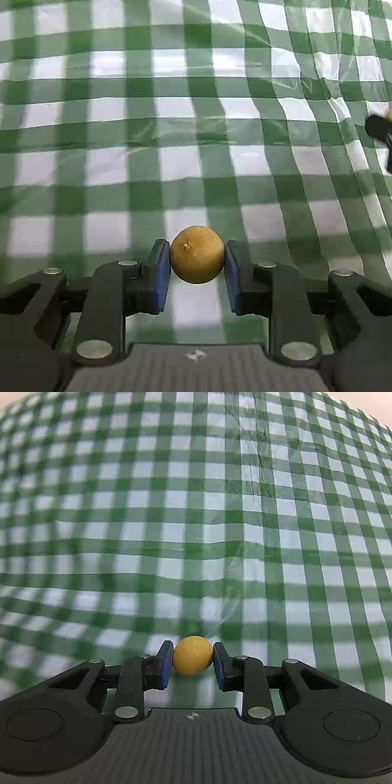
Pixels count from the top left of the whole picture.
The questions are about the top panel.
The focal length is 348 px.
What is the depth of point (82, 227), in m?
0.248
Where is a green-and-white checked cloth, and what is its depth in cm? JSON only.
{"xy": [160, 38], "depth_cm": 33.8}
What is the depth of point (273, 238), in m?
0.264
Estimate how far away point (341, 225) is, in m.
0.279
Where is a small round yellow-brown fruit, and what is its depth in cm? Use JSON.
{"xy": [197, 261], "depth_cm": 12.3}
